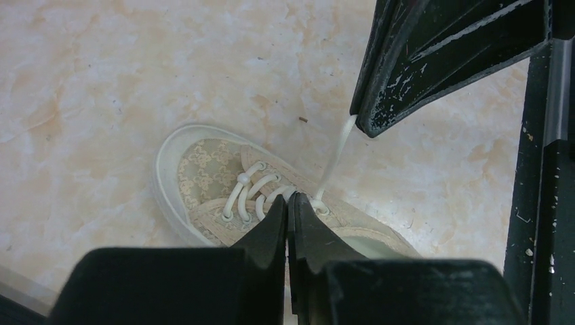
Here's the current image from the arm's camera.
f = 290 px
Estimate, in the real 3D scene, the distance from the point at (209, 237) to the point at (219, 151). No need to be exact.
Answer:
68 millimeters
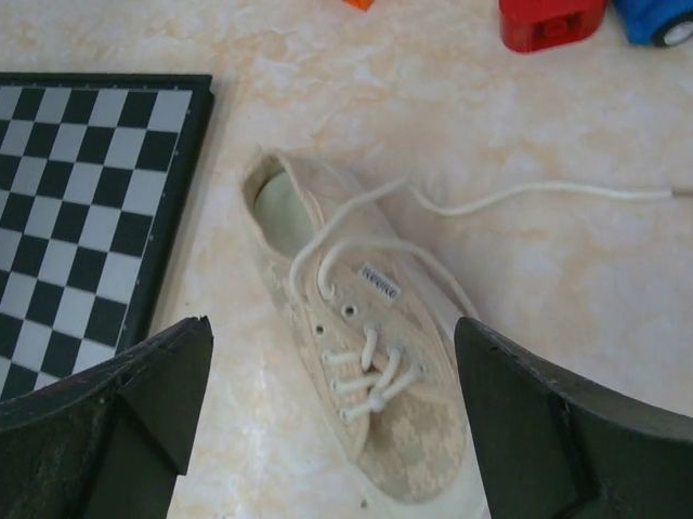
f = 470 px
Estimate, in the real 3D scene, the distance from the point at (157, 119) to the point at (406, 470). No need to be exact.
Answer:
329 millimeters
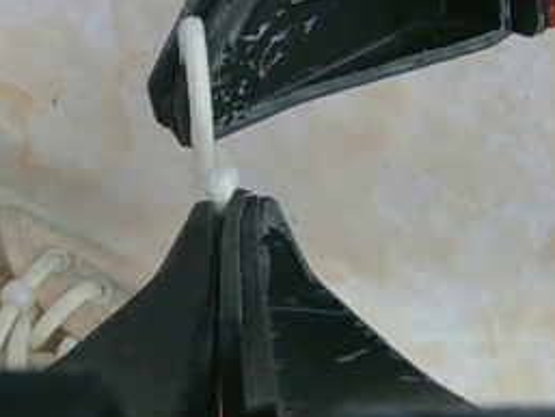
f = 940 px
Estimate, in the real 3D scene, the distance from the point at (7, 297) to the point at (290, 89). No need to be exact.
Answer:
109 millimeters
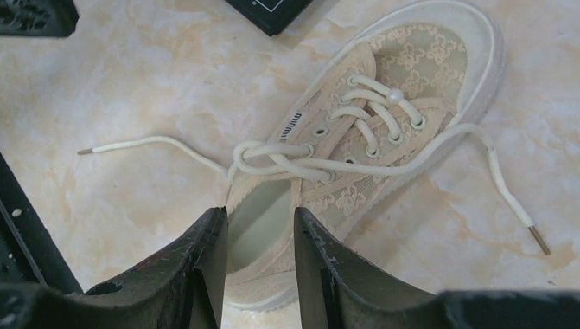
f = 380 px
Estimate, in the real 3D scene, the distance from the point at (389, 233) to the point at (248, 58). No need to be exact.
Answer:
180 millimeters
